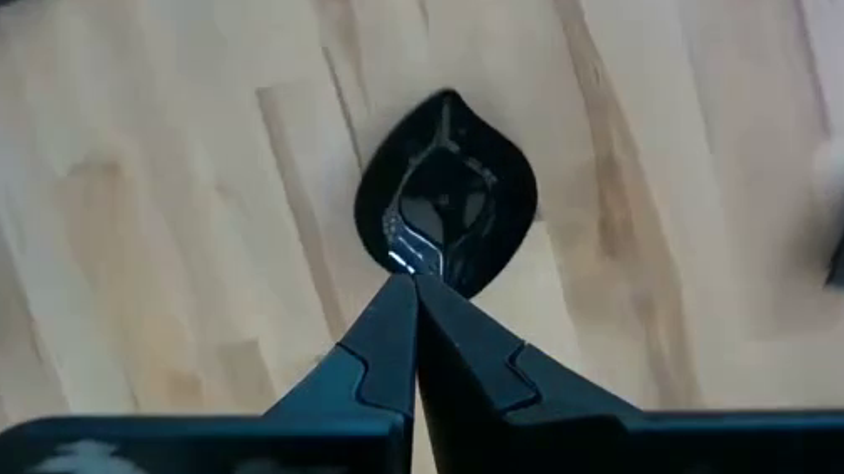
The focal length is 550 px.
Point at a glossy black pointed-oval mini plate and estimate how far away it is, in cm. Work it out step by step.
Position in the image: (447, 195)
Edge pixels: (385, 268), (503, 138)
Size in pixels = √((503 - 385)² + (268 - 138)²) = 176 px
Actual size ≈ 8.8 cm
Depth = focal length · actual size / size in pixels = 550 · 8.8 / 176 = 27.5 cm
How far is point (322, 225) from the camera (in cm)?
30.6
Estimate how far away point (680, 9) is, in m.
0.269
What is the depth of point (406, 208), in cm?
27.5
